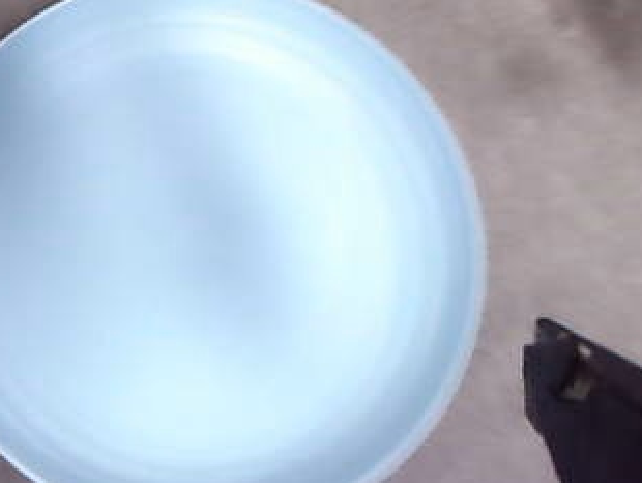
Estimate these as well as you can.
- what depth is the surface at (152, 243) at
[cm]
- 34.2 cm
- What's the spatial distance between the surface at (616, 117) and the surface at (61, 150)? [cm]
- 23.3 cm
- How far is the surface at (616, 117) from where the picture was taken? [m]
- 0.412 m
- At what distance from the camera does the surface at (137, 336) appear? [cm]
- 33.2 cm
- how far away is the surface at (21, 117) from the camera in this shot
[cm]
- 33.6 cm
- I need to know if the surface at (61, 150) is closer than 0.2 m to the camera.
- no
